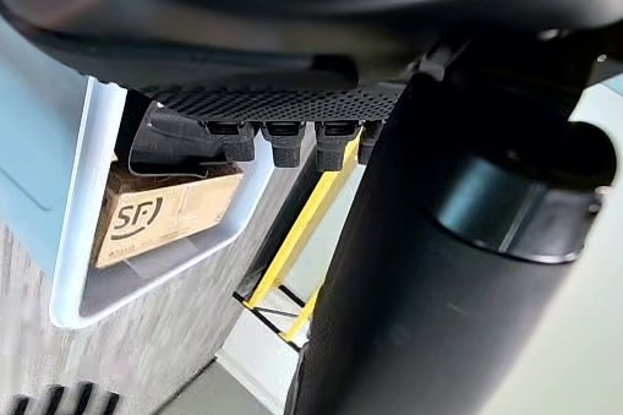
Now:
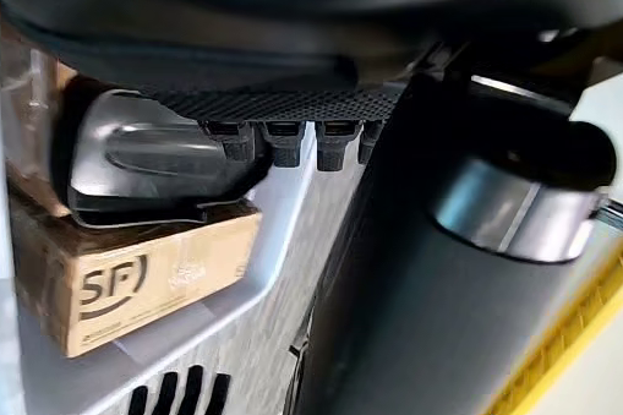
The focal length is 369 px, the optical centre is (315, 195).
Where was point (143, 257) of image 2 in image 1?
[160, 199]
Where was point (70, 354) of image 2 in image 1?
[98, 265]
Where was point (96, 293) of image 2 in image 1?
[124, 221]
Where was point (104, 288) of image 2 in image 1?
[130, 219]
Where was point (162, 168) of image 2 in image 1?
[182, 135]
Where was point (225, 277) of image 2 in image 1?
[208, 221]
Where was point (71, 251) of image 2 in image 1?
[115, 189]
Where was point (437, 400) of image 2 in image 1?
on the gripper
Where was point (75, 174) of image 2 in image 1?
[129, 136]
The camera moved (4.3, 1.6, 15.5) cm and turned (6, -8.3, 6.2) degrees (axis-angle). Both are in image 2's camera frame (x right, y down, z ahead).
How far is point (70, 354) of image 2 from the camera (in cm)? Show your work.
Match in image 1: (98, 265)
Lens distortion: small
With the camera's turn undone = (98, 265) rotated by (-6, 8.3, -6.2) degrees = (170, 319)
Parallax in x = 170 - 70 = 100 px
Pixels from centre = 170 - 315 = -145 px
Depth = (focal length * move right - pixels from centre * move ahead) / parallax = (369 * 4.3 - (-145) * 15.5) / 100 = (1586.7 - (-2247.5)) / 100 = 3834.2 / 100 = 38.3 cm
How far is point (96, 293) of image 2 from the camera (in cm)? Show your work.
Match in image 1: (124, 221)
Lens distortion: small
With the camera's turn undone = (124, 221) rotated by (-6, 8.3, -6.2) degrees = (191, 274)
Parallax in x = 191 - 96 = 95 px
Pixels from centre = 191 - 315 = -124 px
Depth = (focal length * move right - pixels from centre * move ahead) / parallax = (369 * 4.3 - (-124) * 15.5) / 95 = (1586.7 - (-1922)) / 95 = 3508.7 / 95 = 36.9 cm
